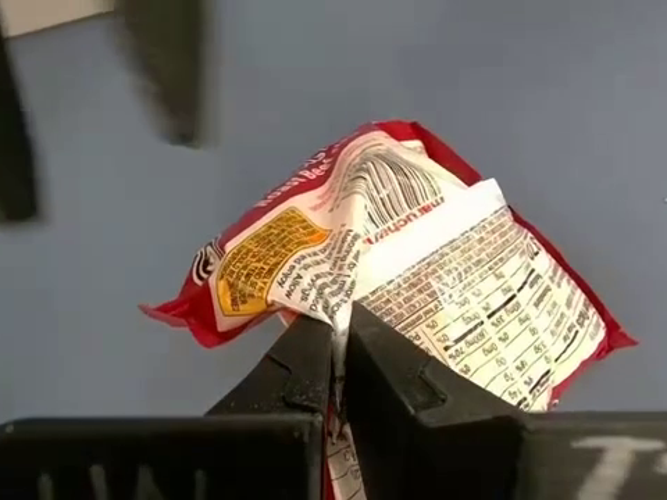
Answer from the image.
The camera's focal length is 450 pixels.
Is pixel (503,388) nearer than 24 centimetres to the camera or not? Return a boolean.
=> True
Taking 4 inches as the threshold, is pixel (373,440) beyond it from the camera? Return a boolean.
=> False
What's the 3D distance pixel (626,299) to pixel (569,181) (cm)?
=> 4.6 centimetres
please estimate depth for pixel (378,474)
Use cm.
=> 7.4 centimetres
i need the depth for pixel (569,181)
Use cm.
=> 17.4 centimetres
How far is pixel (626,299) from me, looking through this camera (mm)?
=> 164 millimetres
